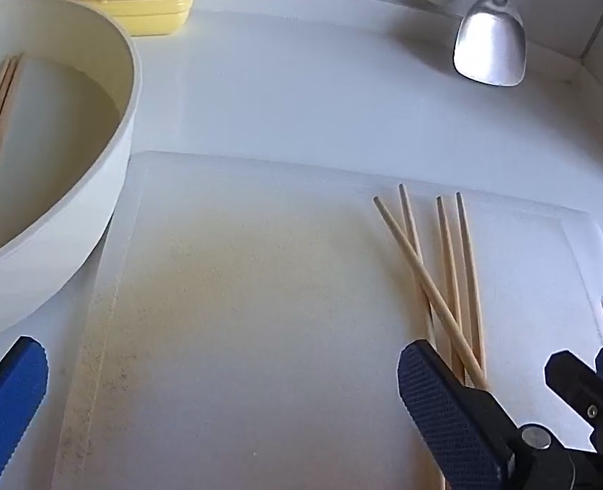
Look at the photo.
Prompt: Distance from camera: which is greater, the point at (x=557, y=86) or the white bowl at (x=80, y=198)? Format: JSON
Response: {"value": "point at (x=557, y=86)"}

Prompt: Is the point at (x=223, y=220) less than 16 in away from where the picture was taken? Format: JSON
Response: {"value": true}

Prompt: Quick one: depth of the point at (x=434, y=278)? Give it in inches. Format: JSON
Response: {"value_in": 10.2}

Prompt: In this picture, how far from the camera is the point at (x=194, y=111)? Give it in inches. Format: JSON
Response: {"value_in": 12.4}

Prompt: Relative to the camera, is the point at (x=187, y=229) nearer than the point at (x=132, y=81)? Format: JSON
Response: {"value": false}

Prompt: Give me the direct distance from the point at (x=194, y=111) to the white bowl at (x=80, y=198). Give it in inches. Format: JSON
Response: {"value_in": 6.8}

